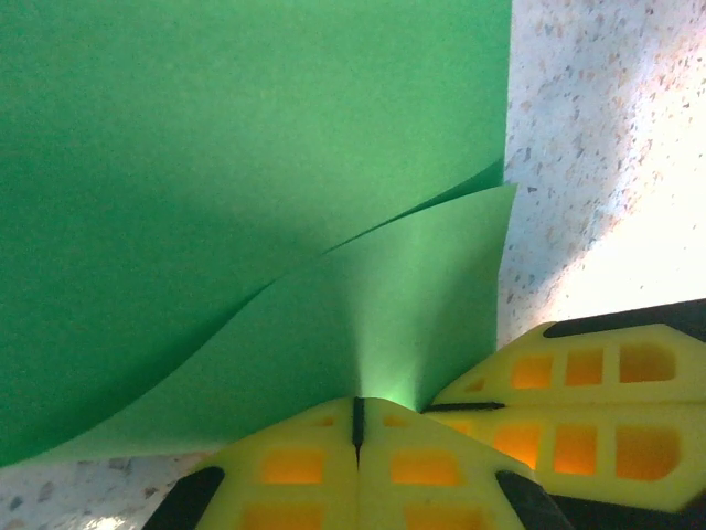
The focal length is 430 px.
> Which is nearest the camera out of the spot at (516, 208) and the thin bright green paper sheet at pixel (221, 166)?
Looking at the spot at (516, 208) and the thin bright green paper sheet at pixel (221, 166), what sits nearer the lens is the thin bright green paper sheet at pixel (221, 166).
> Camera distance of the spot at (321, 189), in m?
The range from the camera to the spot at (321, 189) is 0.068 m.
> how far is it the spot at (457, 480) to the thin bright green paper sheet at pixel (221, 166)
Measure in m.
The direct distance between the spot at (457, 480) and the thin bright green paper sheet at pixel (221, 166) works out to 0.057 m.
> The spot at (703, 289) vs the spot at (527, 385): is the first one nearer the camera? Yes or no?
no
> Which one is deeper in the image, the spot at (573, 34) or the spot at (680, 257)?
Comparing the spot at (573, 34) and the spot at (680, 257), the more distant object is the spot at (680, 257).
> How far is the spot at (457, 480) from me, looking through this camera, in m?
The camera sees the spot at (457, 480) at a depth of 0.064 m.
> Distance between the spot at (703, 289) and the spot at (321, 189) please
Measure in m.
The vector from the spot at (703, 289) to the spot at (321, 189) has a length of 0.289 m.
